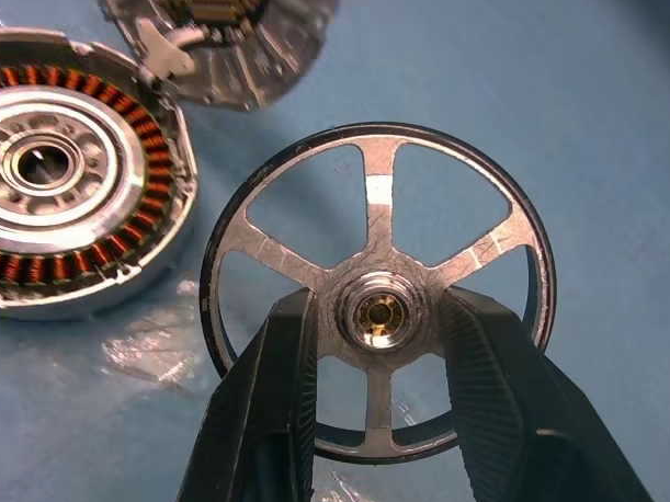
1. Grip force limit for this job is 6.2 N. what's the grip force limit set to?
6.2 N
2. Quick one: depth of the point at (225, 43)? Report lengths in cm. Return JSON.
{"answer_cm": 14.2}
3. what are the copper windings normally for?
Creating a magnetic field when current flows
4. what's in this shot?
A black gripper is around the hub of a spoked metal wheel on a blue surface, with a round part with copper windings to the left and another metal part at the top.
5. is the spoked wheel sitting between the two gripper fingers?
Yes, its hub is between the two black fingers.
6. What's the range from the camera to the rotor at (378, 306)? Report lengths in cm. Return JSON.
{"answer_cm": 9.7}
